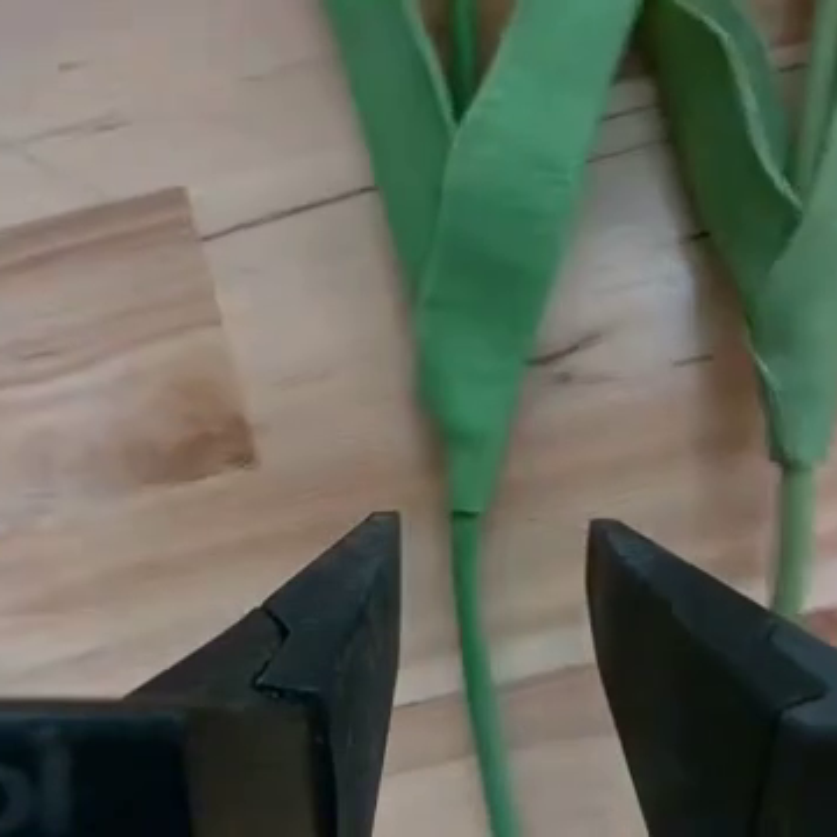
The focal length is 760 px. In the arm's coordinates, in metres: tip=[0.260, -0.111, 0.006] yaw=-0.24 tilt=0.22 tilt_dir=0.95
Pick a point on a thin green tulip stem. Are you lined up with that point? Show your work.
Thin green tulip stem: at (477, 677)
Going straight down, the gripper lands at: (492, 533)
Offset right in the image ≈ -0.002 m
Offset up in the image ≈ -0.024 m
Image right, in the arm's axes = (cos(yaw), sin(yaw)) = (cos(-0.24), sin(-0.24)) = (0.971, -0.238)
Image up, in the arm's axes = (-sin(yaw), cos(yaw)) = (0.238, 0.971)
Move = offset right * image right + offset up * image up = -0.002 * (0.971, -0.238) + (-0.024) * (0.238, 0.971) = (-0.008, -0.023) m
Target = tip + move = (0.260, -0.111) + (-0.008, -0.023) = (0.252, -0.134) m
Distance to move = sqrt((-0.008)^2 + (-0.023)^2) = 0.024 m
Lined up (within 0.02 m)? 0.024 >= 0.02, so no
